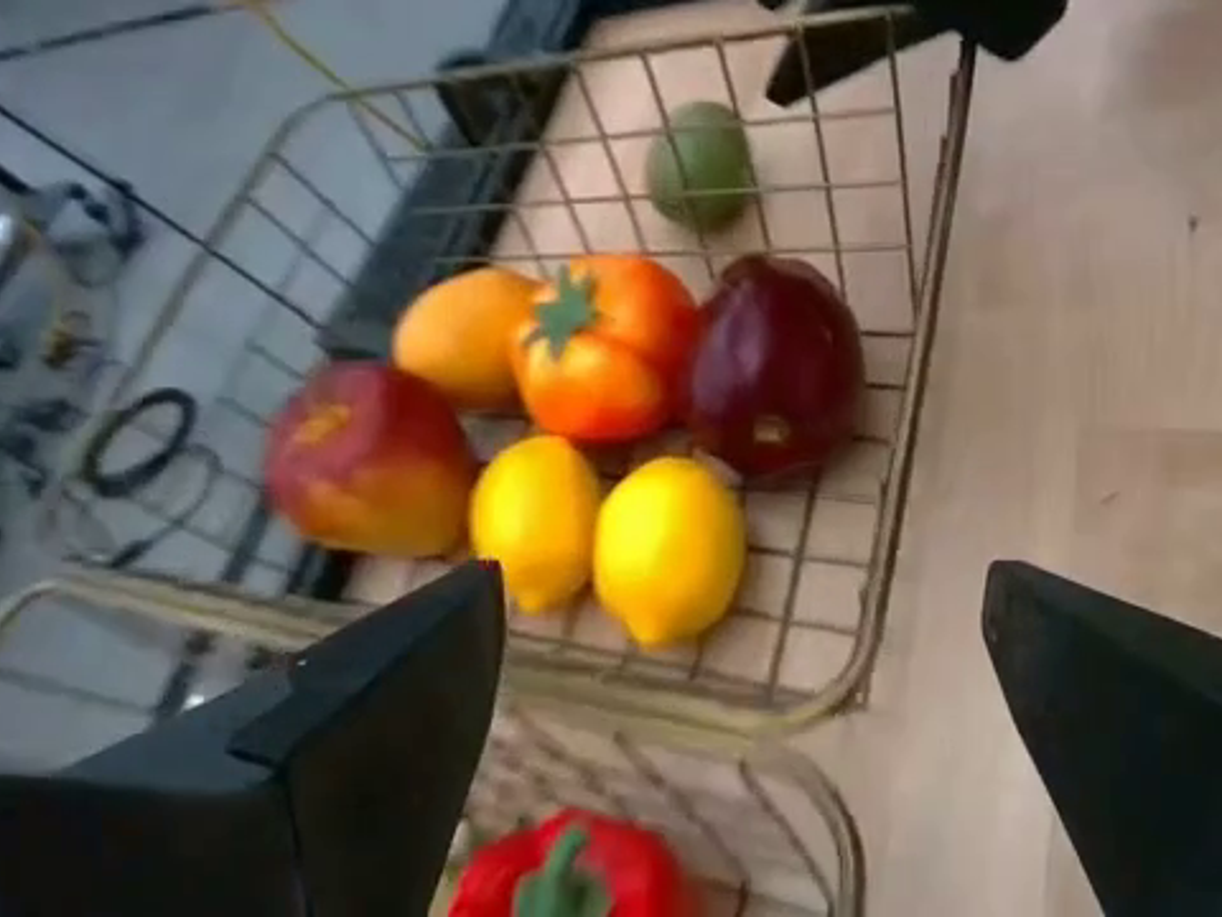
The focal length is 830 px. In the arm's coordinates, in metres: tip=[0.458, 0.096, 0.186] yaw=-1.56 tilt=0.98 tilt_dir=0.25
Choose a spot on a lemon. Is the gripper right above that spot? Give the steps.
Lemon: pixel (668, 551)
Spot straight below the gripper: (917, 835)
Gap right in the image ≈ -0.062 m
Gap up in the image ≈ 0.084 m
Image right, in the arm's axes = (cos(yaw), sin(yaw)) = (cos(-1.56), sin(-1.56)) = (0.011, -1.000)
Image up, in the arm's axes = (-sin(yaw), cos(yaw)) = (1.000, 0.011)
Move = gap right * image right + gap up * image up = -0.062 * (0.011, -1.000) + 0.084 * (1.000, 0.011) = (0.083, 0.063) m
Target = tip + move = (0.458, 0.096) + (0.083, 0.063) = (0.541, 0.159) m
Length of the move = sqrt(0.083^2 + 0.063^2) = 0.104 m
Lined up (within 0.02 m)? 0.104 >= 0.02, so no
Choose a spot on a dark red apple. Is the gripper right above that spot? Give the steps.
Dark red apple: pixel (777, 373)
Spot straight below the gripper: (917, 835)
Gap right in the image ≈ -0.018 m
Gap up in the image ≈ 0.136 m
Image right, in the arm's axes = (cos(yaw), sin(yaw)) = (cos(-1.56), sin(-1.56)) = (0.011, -1.000)
Image up, in the arm's axes = (-sin(yaw), cos(yaw)) = (1.000, 0.011)
Move = gap right * image right + gap up * image up = -0.018 * (0.011, -1.000) + 0.136 * (1.000, 0.011) = (0.136, 0.019) m
Target = tip + move = (0.458, 0.096) + (0.136, 0.019) = (0.594, 0.115) m
Length of the move = sqrt(0.136^2 + 0.019^2) = 0.137 m
Lined up (within 0.02 m)? 0.137 >= 0.02, so no
